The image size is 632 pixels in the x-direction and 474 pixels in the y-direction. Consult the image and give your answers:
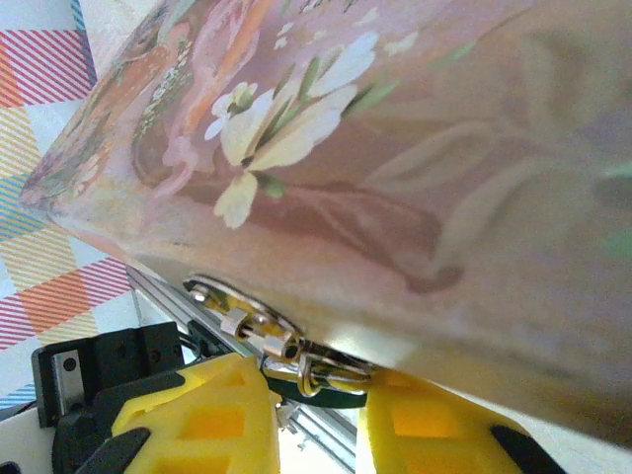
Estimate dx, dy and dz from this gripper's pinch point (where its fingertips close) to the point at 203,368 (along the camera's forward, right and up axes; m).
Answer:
(0.063, -0.045, -0.017)

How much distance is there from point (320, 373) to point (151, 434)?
0.033 meters

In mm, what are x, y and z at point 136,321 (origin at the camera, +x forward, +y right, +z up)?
(762, -345, -164)

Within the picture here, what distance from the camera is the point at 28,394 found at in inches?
24.11

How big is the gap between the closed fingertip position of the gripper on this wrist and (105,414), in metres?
0.109

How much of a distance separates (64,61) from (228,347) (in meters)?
0.445

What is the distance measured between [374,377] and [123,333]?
0.529ft

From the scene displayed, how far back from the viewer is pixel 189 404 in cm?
7.1

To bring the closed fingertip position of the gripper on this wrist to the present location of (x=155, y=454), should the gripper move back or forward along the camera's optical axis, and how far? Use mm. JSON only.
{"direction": "back", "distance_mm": 35}

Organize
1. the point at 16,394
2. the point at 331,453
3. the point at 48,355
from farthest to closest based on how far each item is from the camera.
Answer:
1. the point at 16,394
2. the point at 331,453
3. the point at 48,355

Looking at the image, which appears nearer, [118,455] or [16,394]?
[118,455]

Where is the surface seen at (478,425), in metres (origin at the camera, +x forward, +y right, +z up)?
(0.064, 0.028, -0.031)

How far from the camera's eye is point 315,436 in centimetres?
44.6

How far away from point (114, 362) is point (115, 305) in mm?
588

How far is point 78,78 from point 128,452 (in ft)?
2.035

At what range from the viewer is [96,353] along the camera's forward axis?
0.186 m

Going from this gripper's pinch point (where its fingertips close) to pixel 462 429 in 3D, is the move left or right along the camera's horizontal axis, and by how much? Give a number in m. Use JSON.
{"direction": "right", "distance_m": 0.024}

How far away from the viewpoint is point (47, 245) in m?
0.586

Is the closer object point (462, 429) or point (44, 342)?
point (462, 429)

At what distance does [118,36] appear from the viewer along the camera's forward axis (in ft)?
1.375

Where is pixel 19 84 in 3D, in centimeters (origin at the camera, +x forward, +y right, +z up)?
(49.1, -37.3, 19.7)

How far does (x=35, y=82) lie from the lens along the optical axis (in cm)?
50.2

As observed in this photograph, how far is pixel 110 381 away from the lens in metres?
0.186

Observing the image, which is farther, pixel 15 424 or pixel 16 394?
pixel 16 394

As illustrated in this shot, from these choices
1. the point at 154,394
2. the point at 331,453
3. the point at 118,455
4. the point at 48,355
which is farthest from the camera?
the point at 331,453

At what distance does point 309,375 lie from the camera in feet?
0.262

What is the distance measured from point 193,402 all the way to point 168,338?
0.154 m
